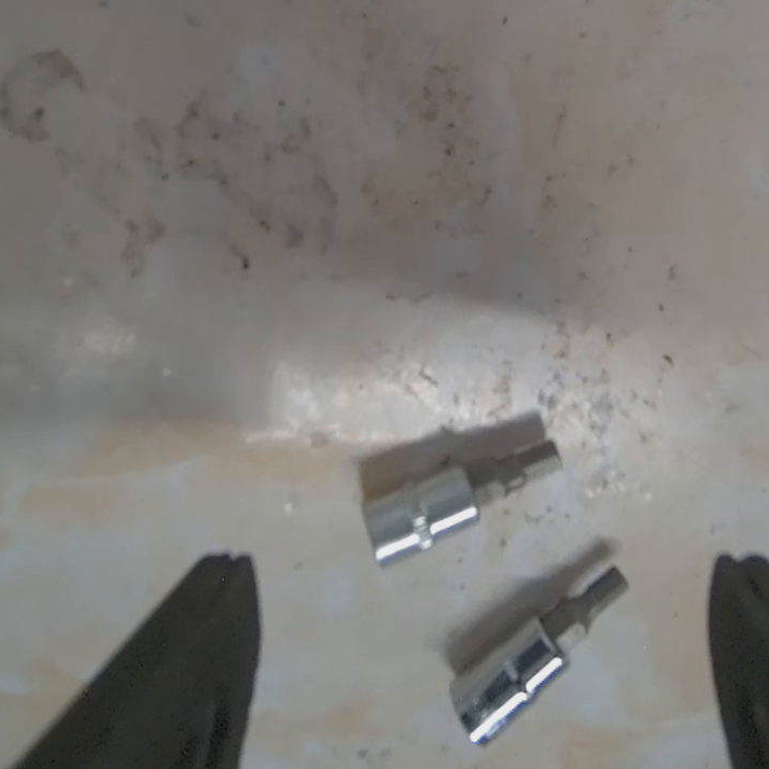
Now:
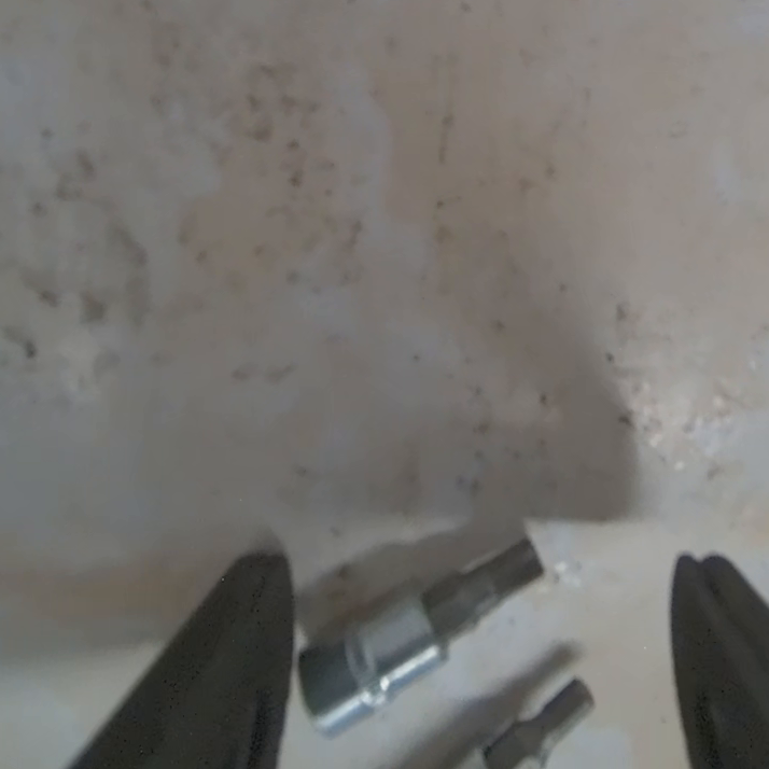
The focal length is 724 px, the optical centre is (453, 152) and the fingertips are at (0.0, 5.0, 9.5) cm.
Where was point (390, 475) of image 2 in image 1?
[490, 386]
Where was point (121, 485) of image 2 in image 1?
[293, 373]
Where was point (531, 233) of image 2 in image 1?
[612, 206]
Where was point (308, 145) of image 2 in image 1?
[461, 127]
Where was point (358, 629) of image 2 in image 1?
[417, 485]
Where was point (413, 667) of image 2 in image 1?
[456, 521]
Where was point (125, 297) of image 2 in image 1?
[318, 229]
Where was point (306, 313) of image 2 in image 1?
[443, 253]
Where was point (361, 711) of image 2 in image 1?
[412, 549]
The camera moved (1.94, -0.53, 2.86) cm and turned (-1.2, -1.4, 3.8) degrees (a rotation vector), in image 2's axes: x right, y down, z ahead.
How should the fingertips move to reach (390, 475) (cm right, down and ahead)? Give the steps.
In image 1: (490, 386)
Lens distortion: small
Without the rotation = (490, 386) rotated by (1.2, 1.4, -3.8) degrees = (522, 366)
Disparity in x = 522 − 390 = 132 px
Pixels from centre = 522 − 453 = 69 px
Depth = (focal length × move right − pixels from centre × move ahead) ÷ disparity = (724 × 1.94 − 69 × 2.86) ÷ 132 = (1404.56 − 197.34) ÷ 132 = 1207.22 ÷ 132 = 9.1 cm
Right of the camera ≈ -0.8 cm
Down from the camera ≈ 3.8 cm
From the fingertips = (right, down, depth) − fingertips = (-0.8, 3.8, 9.1) − (0.0, 5.0, 9.5) = (-0.8, -1.2, -0.4) cm
Would closing now pinch that exact spot? maybe
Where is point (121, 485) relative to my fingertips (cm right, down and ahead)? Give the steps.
In image 1: (293, 373)
Lens distortion: small
Without the rotation = (293, 373) rotated by (1.2, 1.4, -3.8) degrees = (327, 365)
Disparity in x = 327 − 121 = 206 px
Pixels from centre = 327 − 453 = -126 px
Depth = (focal length × move right − pixels from centre × move ahead) ÷ disparity = (724 × 1.94 − (-126) × 2.86) ÷ 206 = (1404.56 − (-360.36)) ÷ 206 = 1764.92 ÷ 206 = 8.6 cm
Right of the camera ≈ -3.9 cm
Down from the camera ≈ 3.7 cm
From the fingertips = (right, down, depth) − fingertips = (-3.9, 3.7, 8.6) − (0.0, 5.0, 9.5) = (-3.9, -1.3, -0.9) cm
Would closing now pinch that exact spot? maybe
